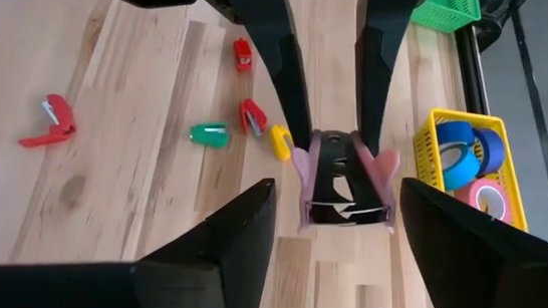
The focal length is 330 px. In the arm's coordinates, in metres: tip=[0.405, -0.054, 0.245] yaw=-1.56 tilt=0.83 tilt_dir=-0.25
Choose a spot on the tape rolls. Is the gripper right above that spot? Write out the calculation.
Tape rolls: at (470, 159)
Going straight down, the gripper lands at: (342, 190)
Offset right in the picture ≈ 0.232 m
Offset up in the picture ≈ 0.103 m
Picture right, in the arm's axes = (cos(yaw), sin(yaw)) = (cos(-1.56), sin(-1.56)) = (0.011, -1.000)
Picture up, in the arm's axes = (-sin(yaw), cos(yaw)) = (1.000, 0.011)
Move = offset right * picture right + offset up * picture up = 0.232 * (0.011, -1.000) + 0.103 * (1.000, 0.011) = (0.106, -0.231) m
Target = tip + move = (0.405, -0.054) + (0.106, -0.231) = (0.511, -0.285) m
Length of the move = sqrt(0.106^2 + (-0.231)^2) = 0.254 m
Lined up (within 0.02 m)? 0.254 >= 0.02, so no
